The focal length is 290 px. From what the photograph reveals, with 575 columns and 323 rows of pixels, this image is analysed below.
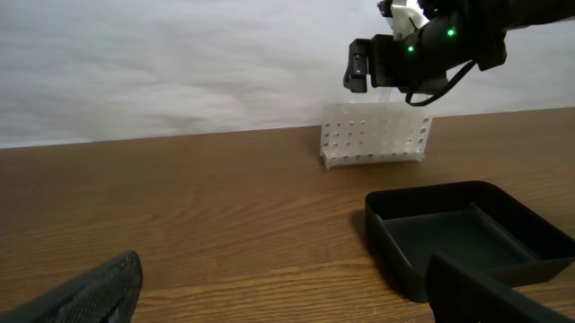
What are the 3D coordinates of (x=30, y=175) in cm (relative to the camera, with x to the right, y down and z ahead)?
(-41.9, 2.2, 48.1)

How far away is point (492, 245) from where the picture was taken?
1.118 feet

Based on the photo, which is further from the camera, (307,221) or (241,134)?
(241,134)

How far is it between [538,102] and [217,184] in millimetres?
840

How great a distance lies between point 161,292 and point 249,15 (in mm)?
471

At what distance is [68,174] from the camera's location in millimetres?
483

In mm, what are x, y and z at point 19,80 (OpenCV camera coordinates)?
(-476, -149, 522)

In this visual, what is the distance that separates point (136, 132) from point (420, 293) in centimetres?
57.9

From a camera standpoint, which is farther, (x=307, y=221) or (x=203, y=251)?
(x=307, y=221)

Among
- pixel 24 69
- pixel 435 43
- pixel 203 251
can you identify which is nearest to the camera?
pixel 435 43

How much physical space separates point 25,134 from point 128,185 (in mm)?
301

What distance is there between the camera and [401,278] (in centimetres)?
28.6

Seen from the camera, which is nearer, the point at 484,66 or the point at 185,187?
the point at 484,66

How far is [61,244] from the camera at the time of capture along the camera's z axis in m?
0.35

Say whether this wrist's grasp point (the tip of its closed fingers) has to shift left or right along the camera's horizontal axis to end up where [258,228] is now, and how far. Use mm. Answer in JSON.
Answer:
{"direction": "left", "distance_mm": 31}

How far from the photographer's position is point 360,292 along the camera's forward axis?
0.947ft

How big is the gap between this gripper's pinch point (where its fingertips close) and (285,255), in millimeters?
243

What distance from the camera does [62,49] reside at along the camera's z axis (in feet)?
1.67

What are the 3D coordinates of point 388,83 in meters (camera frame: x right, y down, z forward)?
(0.135, -0.100, 0.368)

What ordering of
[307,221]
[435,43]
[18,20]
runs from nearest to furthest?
[435,43], [307,221], [18,20]

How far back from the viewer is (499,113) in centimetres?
73.9

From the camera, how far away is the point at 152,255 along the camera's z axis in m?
0.33

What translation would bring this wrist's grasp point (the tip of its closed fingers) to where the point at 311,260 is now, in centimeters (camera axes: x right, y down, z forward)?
(3.2, 7.4, 22.7)

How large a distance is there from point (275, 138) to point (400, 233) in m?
0.32

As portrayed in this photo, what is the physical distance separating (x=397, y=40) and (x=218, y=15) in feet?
1.07

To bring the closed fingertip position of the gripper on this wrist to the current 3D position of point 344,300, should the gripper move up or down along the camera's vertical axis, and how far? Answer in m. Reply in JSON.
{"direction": "down", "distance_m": 0.098}

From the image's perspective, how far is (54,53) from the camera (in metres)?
0.51
